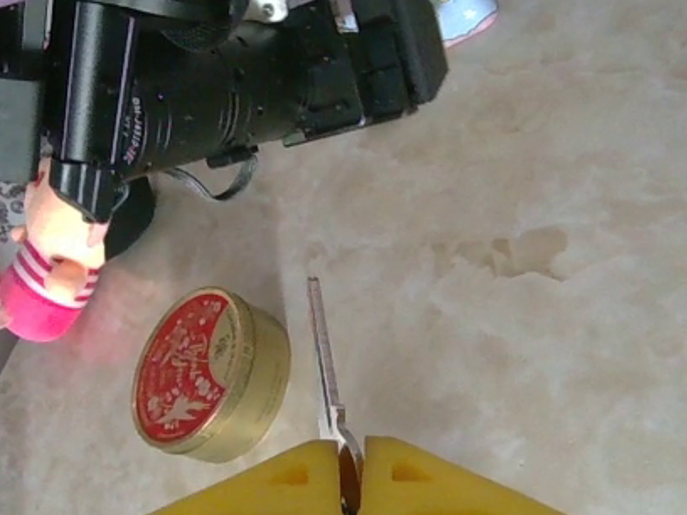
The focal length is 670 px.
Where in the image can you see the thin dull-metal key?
(324, 354)

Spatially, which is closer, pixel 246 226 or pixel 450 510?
pixel 450 510

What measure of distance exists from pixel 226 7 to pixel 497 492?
0.187 metres

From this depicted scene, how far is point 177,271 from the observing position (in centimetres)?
51.5

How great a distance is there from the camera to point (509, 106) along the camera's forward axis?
1.203 feet

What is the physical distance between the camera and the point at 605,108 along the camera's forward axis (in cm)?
32.5

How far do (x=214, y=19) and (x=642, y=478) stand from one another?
22.4 cm

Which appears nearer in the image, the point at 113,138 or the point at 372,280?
the point at 113,138

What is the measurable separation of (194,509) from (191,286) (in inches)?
17.09

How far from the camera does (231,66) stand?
255 millimetres

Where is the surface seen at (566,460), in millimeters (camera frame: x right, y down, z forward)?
(89, 81, 268)

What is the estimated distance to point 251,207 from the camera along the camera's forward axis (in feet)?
1.600

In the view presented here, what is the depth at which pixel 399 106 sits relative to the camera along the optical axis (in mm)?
307

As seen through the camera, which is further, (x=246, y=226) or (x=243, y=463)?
(x=246, y=226)

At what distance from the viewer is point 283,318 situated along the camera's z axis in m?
0.412

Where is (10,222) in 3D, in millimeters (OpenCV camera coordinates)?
(-357, -37, 702)

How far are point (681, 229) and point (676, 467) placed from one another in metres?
0.096

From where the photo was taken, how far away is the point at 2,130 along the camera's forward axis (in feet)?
0.644
